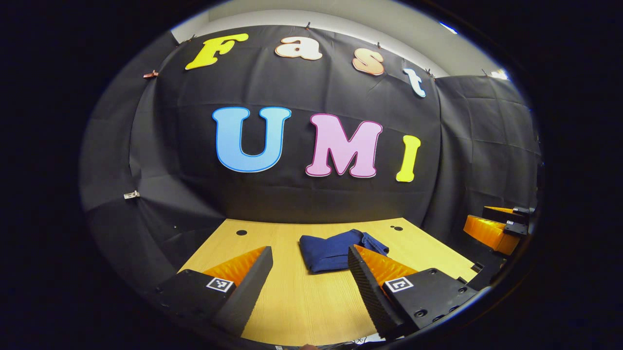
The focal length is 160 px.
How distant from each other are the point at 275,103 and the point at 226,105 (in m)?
0.220

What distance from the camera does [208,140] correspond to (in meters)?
0.565

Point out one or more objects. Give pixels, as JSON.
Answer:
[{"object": "wooden table", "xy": [292, 301]}]

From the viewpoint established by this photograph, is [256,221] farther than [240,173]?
Yes

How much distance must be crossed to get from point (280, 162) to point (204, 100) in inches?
20.17

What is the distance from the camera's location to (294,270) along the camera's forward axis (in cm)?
46.2

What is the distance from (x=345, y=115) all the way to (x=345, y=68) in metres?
0.310

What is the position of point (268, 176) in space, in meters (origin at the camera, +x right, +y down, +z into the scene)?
(-0.186, -0.010, 0.674)

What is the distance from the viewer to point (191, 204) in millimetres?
626

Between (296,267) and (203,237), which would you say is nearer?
(296,267)

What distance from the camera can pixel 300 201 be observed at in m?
0.745

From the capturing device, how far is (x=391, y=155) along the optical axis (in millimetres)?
721

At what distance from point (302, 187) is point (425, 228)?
1.009 metres

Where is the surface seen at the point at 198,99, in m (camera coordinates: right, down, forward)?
(-0.528, -0.423, 0.500)

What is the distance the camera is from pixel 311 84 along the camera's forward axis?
1.919ft

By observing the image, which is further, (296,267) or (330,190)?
(330,190)

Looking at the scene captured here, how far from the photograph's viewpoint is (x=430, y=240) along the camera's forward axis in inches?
24.22

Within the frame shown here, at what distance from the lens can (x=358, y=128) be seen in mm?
662
